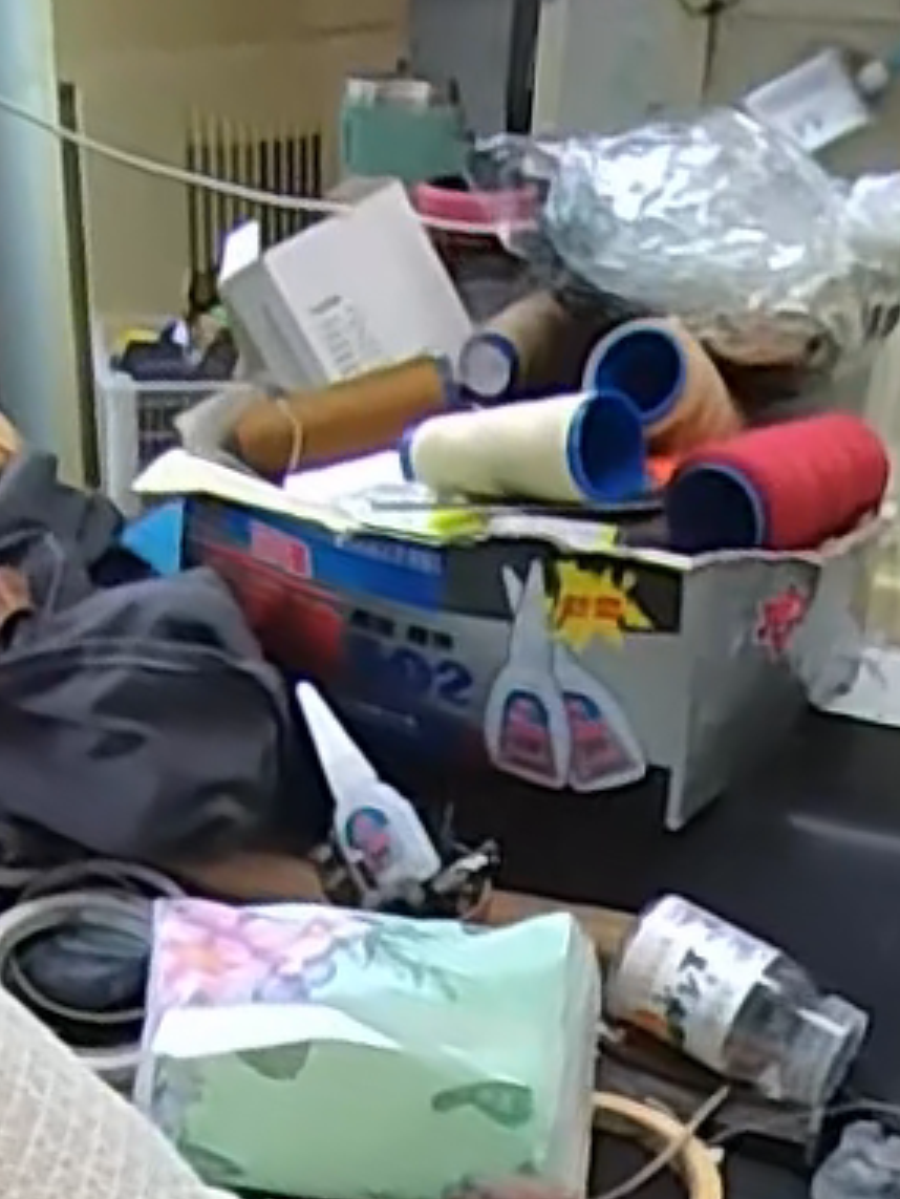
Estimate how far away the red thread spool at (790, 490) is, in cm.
68.5
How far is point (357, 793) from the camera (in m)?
0.653
